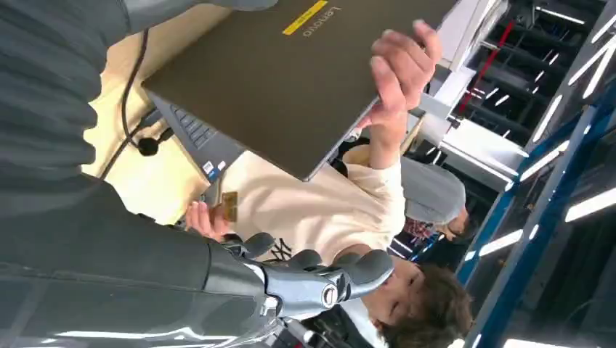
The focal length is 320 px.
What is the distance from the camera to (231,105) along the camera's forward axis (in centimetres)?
31.9

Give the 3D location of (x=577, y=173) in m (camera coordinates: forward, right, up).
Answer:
(4.010, 3.475, 0.036)

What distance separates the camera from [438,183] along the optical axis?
7.404ft

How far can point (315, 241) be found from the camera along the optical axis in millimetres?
730

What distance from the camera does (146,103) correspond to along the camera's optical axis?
0.383m

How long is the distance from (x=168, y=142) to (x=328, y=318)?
185.2cm

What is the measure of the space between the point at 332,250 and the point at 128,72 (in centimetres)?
54.7

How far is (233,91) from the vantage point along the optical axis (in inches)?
12.94

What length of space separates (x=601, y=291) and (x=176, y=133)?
365.5 centimetres

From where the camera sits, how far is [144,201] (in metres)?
0.483

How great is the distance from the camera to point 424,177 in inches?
89.55

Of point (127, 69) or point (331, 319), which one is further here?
point (331, 319)

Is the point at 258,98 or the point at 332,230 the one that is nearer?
the point at 258,98

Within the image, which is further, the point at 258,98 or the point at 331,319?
the point at 331,319

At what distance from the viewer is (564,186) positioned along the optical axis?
4004 millimetres

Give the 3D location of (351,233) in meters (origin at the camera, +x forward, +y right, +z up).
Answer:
(0.737, 0.100, -0.133)

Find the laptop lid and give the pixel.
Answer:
(290, 80)

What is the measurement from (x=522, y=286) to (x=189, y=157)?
4484 millimetres
